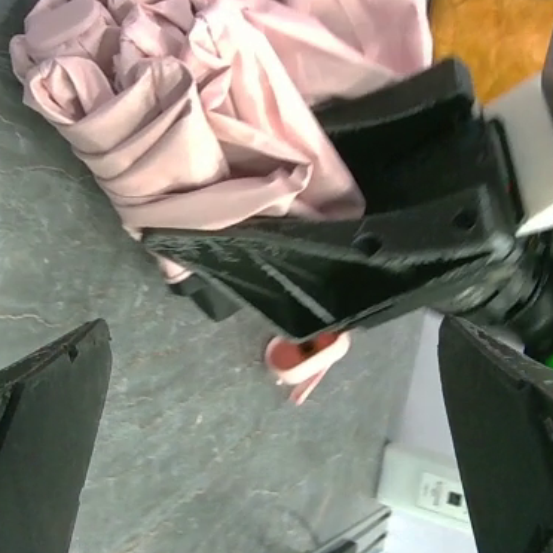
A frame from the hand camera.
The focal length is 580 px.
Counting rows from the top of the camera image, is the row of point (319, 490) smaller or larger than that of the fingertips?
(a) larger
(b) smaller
a
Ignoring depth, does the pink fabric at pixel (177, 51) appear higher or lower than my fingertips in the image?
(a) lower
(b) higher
b
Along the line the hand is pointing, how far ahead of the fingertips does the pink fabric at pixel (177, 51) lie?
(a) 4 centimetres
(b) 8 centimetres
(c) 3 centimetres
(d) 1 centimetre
b
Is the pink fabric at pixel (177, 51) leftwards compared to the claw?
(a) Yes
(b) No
a
